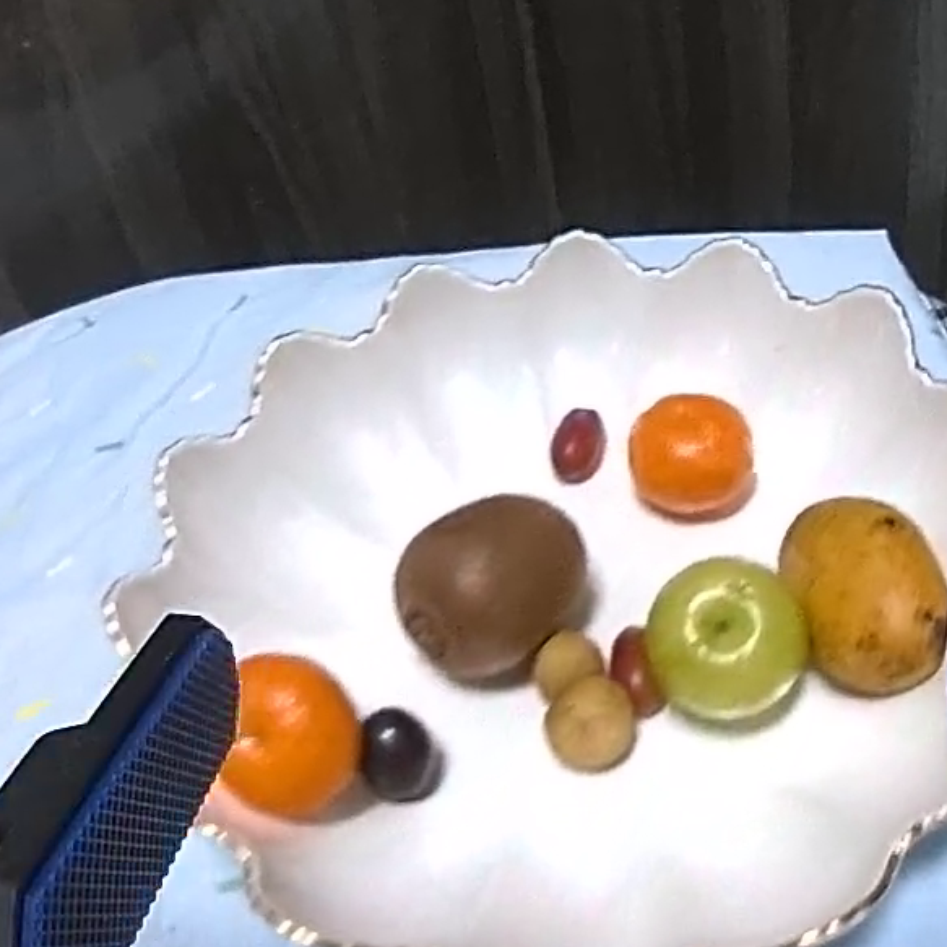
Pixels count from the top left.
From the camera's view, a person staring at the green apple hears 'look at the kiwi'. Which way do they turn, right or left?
left
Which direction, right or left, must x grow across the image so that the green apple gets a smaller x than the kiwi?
left
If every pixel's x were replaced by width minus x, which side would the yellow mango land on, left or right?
left
